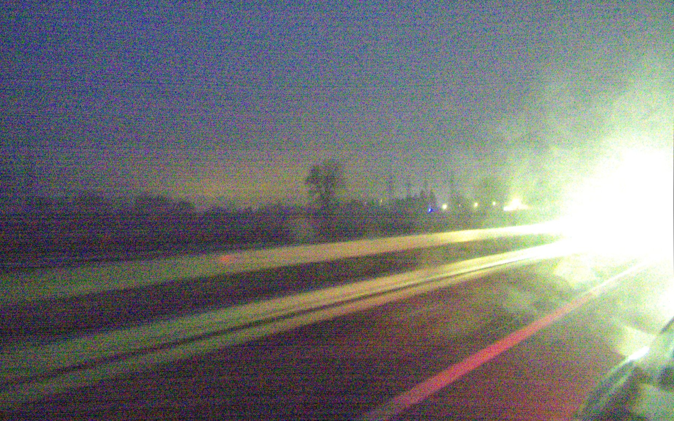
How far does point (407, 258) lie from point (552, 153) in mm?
7048

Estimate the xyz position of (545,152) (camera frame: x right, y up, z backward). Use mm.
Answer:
(1461, 358, -2387)

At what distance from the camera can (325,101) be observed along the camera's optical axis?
214cm

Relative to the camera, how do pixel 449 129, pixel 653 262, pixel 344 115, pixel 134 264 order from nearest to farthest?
1. pixel 344 115
2. pixel 449 129
3. pixel 134 264
4. pixel 653 262

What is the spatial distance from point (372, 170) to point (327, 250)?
6.60 meters

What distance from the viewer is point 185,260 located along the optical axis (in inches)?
266

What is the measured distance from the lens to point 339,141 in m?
2.35

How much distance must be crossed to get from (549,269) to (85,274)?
8.88 metres

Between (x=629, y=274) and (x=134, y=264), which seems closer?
(x=134, y=264)

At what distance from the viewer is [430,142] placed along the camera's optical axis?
7.95ft

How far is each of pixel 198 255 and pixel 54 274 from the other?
7.66 feet

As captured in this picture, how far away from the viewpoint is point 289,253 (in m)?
8.22

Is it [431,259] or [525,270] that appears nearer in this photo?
[525,270]

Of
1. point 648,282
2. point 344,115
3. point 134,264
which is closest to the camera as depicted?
point 344,115

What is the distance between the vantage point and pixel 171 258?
6.75m

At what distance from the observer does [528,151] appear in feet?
8.20

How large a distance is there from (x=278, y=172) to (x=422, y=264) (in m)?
7.84

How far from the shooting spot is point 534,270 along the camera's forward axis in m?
7.49

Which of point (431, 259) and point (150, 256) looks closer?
point (150, 256)

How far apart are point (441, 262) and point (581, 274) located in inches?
119

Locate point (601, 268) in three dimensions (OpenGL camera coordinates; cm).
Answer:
(633, -141, -821)

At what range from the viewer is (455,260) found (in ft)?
30.8

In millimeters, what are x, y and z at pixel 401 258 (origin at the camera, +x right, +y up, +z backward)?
(1810, -1310, -9091)
